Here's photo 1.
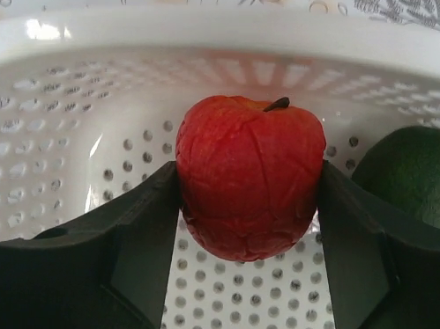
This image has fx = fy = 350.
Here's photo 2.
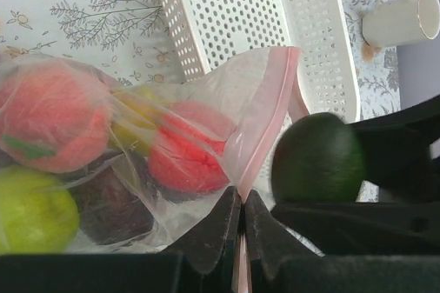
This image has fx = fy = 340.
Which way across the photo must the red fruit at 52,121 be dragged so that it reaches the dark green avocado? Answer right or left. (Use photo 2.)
right
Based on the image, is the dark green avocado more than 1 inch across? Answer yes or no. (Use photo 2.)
yes
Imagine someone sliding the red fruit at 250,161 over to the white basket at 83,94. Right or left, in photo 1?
left
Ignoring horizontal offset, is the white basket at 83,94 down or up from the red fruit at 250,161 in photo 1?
up
